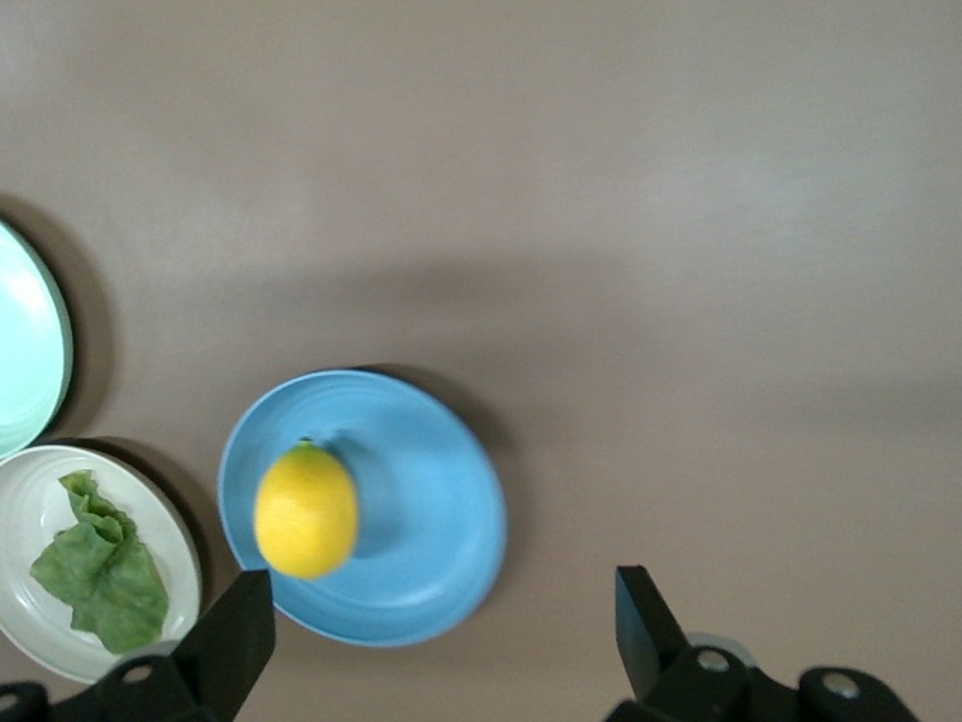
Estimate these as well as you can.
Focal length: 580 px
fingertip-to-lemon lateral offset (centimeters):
left by 9.4
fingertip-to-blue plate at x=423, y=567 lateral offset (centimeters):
left by 3.0
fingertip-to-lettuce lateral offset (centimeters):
left by 27.8
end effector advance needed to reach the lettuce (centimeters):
25.8
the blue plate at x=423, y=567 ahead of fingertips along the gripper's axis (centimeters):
22.7
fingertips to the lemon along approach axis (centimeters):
17.7
